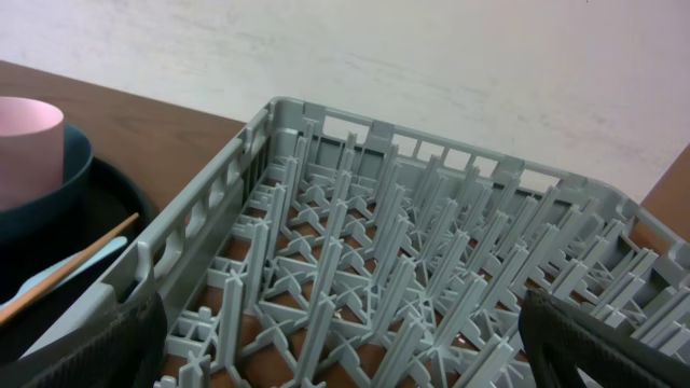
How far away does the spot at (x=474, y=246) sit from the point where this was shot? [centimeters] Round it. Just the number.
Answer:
44
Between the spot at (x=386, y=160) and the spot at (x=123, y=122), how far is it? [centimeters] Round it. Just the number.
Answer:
38
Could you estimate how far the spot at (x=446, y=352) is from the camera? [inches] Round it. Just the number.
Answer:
11
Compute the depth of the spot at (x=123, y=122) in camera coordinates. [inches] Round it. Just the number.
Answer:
20
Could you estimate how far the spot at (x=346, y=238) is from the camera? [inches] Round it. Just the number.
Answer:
16
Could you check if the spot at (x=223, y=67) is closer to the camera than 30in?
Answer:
yep
